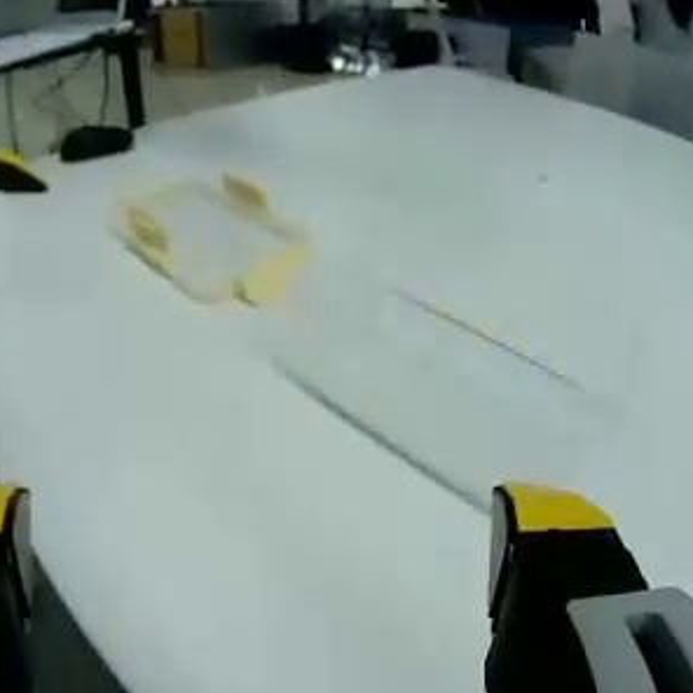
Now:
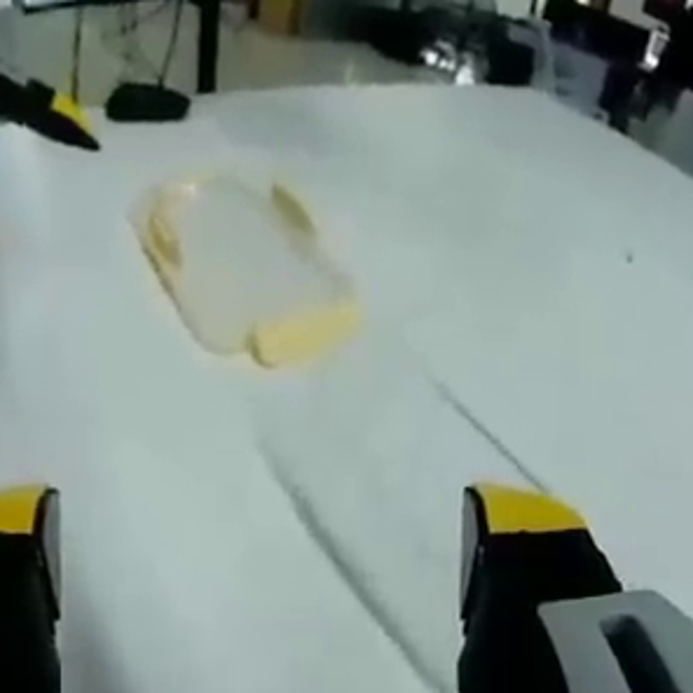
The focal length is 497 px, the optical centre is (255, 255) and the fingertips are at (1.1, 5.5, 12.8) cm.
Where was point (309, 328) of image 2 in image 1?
[277, 270]
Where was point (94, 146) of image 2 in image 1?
[43, 188]
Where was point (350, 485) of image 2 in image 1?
[348, 372]
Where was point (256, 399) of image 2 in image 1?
[250, 328]
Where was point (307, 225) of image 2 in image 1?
[260, 200]
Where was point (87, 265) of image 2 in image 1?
[83, 267]
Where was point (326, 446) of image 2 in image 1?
[319, 348]
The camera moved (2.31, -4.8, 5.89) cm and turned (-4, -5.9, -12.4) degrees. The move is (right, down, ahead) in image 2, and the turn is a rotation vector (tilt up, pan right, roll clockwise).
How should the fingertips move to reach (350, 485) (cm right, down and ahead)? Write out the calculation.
Same point in image 1: (348, 372)
Lens distortion: too large to triangulate
Depth ≈ 20.9 cm
Right of the camera ≈ 4.4 cm
Down from the camera ≈ 10.6 cm
From the fingertips = (right, down, depth) - fingertips = (4.4, 10.6, 20.9) - (1.1, 5.5, 12.8) = (3.3, 5.1, 8.1) cm
Between the fingers? no
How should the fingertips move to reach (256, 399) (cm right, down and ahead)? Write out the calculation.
Same point in image 1: (250, 328)
Lens distortion: small
With the camera's turn undone = (250, 328) rotated by (4, 5.9, 12.4) degrees = (289, 296)
Shift in y = 296 - 399 = -103 px
Pixels from centre = 296 - 255 = 41 px
Depth = (focal length * move down - pixels from centre * move ahead) / shift = (497 * (-4.8) - 41 * 5.89) / (-103) = (-2385.6 - 241.49) / (-103) = -2627.09 / (-103) = 25.5 cm
Right of the camera ≈ 0.1 cm
Down from the camera ≈ 7.6 cm
From the fingertips = (right, down, depth) - fingertips = (0.1, 7.6, 25.5) - (1.1, 5.5, 12.8) = (-1.0, 2.1, 12.7) cm
Between the fingers? no
